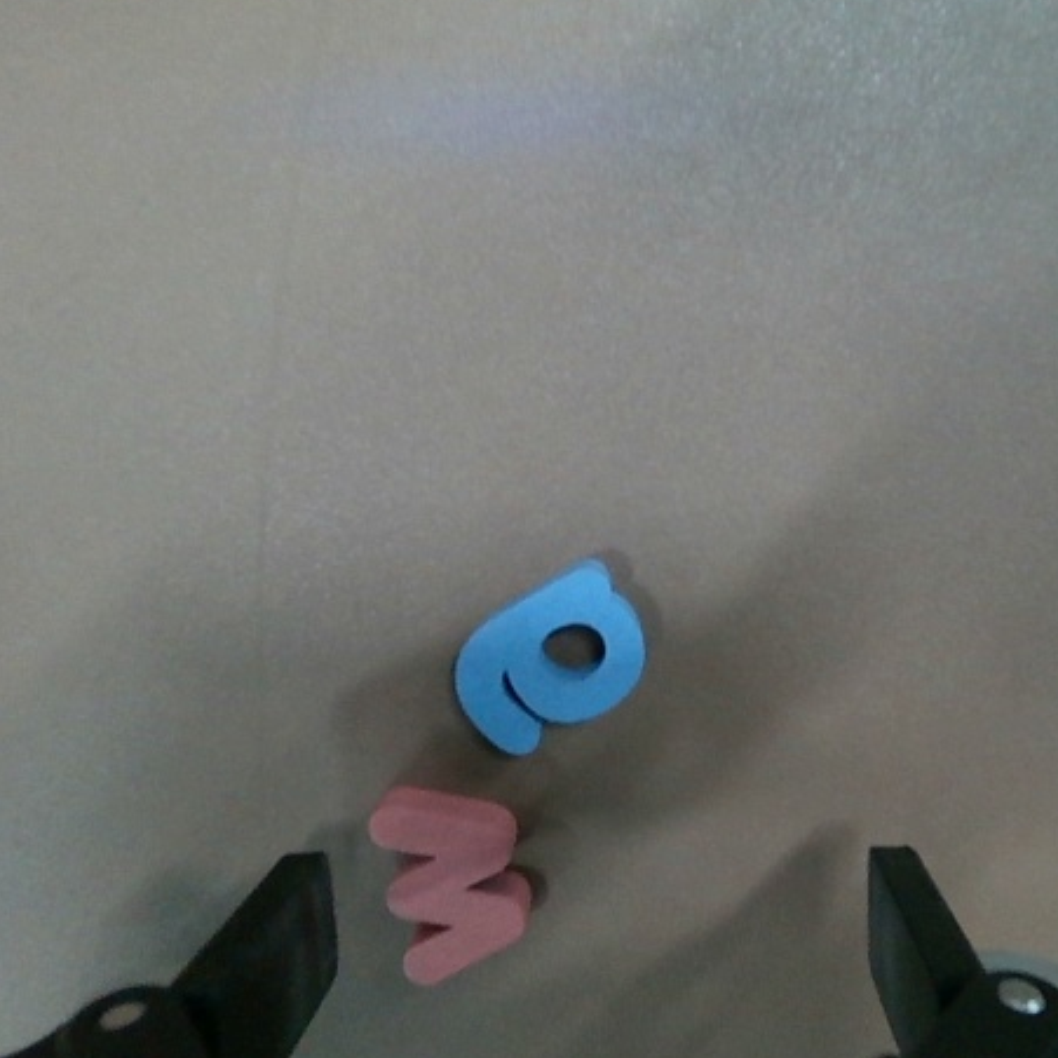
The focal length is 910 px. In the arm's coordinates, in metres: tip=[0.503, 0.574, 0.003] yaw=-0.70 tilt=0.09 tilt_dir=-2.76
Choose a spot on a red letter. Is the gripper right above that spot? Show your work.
Red letter: at (453, 878)
Going straight down, the gripper lands at: (603, 852)
Error right in the picture ≈ -0.026 m
Error up in the picture ≈ -0.001 m
Picture right, in the arm's axes = (cos(yaw), sin(yaw)) = (cos(-0.70), sin(-0.70)) = (0.765, -0.644)
Picture up, in the arm's axes = (-sin(yaw), cos(yaw)) = (0.644, 0.765)
Move = error right * picture right + error up * picture up = -0.026 * (0.765, -0.644) + (-0.001) * (0.644, 0.765) = (-0.021, 0.016) m
Target = tip + move = (0.503, 0.574) + (-0.021, 0.016) = (0.482, 0.590) m
Length of the move = sqrt((-0.021)^2 + 0.016^2) = 0.026 m
Lined up (within 0.02 m)? 0.026 >= 0.02, so no
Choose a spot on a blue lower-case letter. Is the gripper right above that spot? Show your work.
Blue lower-case letter: at (552, 660)
Going straight down, the gripper lands at: (603, 852)
Error right in the picture ≈ -0.007 m
Error up in the picture ≈ 0.038 m
Picture right, in the arm's axes = (cos(yaw), sin(yaw)) = (cos(-0.70), sin(-0.70)) = (0.765, -0.644)
Picture up, in the arm's axes = (-sin(yaw), cos(yaw)) = (0.644, 0.765)
Move = error right * picture right + error up * picture up = -0.007 * (0.765, -0.644) + 0.038 * (0.644, 0.765) = (0.019, 0.034) m
Target = tip + move = (0.503, 0.574) + (0.019, 0.034) = (0.522, 0.608) m
Length of the move = sqrt(0.019^2 + 0.034^2) = 0.039 m
Lined up (within 0.02 m)? 0.039 >= 0.02, so no
